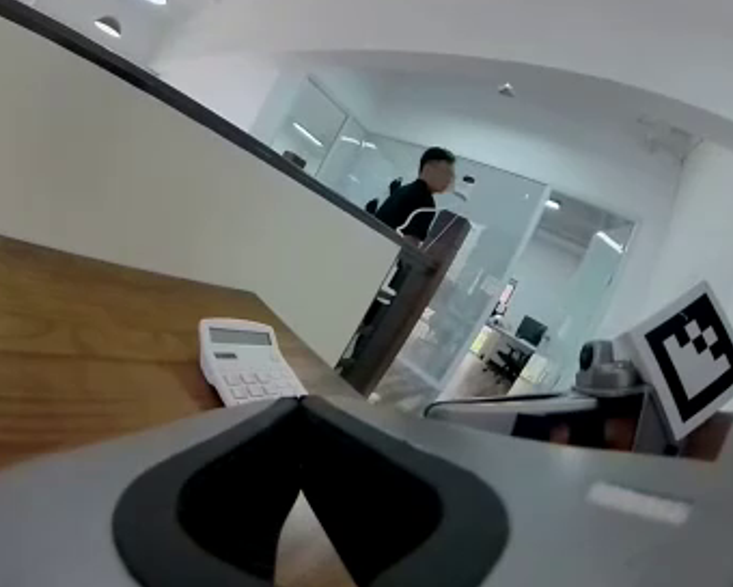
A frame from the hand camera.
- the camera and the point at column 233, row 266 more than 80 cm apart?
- no
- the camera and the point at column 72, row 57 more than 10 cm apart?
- yes
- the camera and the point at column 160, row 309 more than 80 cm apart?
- no
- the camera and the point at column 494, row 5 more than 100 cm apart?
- yes
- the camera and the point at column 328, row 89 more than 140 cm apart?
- yes
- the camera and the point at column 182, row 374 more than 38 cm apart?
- no
